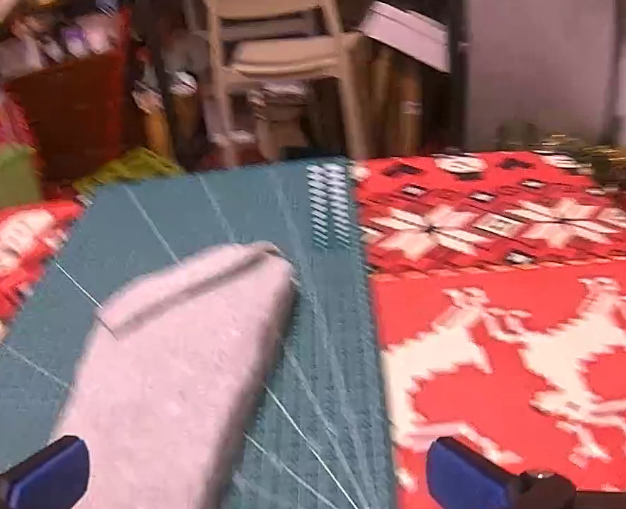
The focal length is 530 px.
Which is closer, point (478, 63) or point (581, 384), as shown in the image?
point (581, 384)

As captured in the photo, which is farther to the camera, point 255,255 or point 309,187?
point 309,187

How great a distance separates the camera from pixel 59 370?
1.128ft

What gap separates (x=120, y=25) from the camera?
5.240ft

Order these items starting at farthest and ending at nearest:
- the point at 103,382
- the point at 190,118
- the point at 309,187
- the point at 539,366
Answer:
the point at 190,118 → the point at 309,187 → the point at 539,366 → the point at 103,382

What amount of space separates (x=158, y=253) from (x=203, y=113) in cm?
157.8

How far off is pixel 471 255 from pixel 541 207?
0.116m

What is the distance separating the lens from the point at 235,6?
116.8 cm

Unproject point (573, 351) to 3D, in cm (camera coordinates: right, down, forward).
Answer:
(17.6, 6.0, 31.9)

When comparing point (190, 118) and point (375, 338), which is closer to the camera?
point (375, 338)

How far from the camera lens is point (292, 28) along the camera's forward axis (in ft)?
5.880

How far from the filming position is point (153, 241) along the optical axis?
0.481 m

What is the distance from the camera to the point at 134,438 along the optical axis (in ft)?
0.814

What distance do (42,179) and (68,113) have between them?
1.036ft

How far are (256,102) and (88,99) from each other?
609 millimetres

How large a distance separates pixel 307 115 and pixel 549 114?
80.6cm

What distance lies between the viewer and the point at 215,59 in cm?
125.5

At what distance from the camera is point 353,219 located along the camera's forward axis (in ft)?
1.562

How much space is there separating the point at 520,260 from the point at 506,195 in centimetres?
11.1

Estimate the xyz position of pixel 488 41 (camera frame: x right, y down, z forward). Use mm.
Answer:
(533, -641, 1430)

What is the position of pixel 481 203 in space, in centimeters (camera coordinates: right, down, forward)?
(16.1, -5.1, 48.5)

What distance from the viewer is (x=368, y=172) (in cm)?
55.7

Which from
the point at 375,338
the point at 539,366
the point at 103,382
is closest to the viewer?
the point at 103,382
